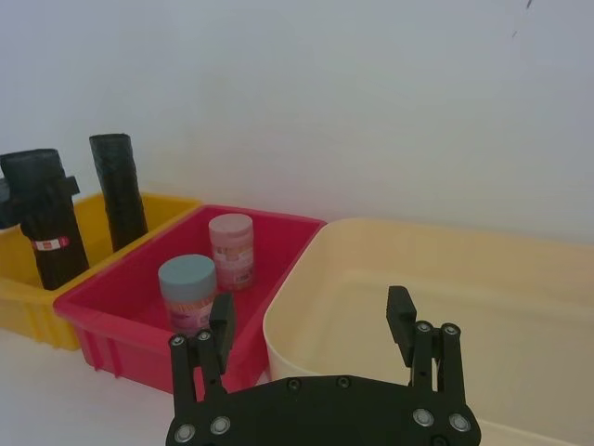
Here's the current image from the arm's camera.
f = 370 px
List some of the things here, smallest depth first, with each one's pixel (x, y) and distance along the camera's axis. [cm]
1. jar with blue lid: [187, 282]; 30.1 cm
2. yellow plastic bin: [26, 308]; 33.1 cm
3. black cylinder: [36, 180]; 33.4 cm
4. red plastic bin: [118, 316]; 35.8 cm
5. jar with pink lid: [231, 237]; 39.3 cm
6. beige plastic bin: [523, 308]; 39.3 cm
7. black cylinder: [114, 164]; 43.2 cm

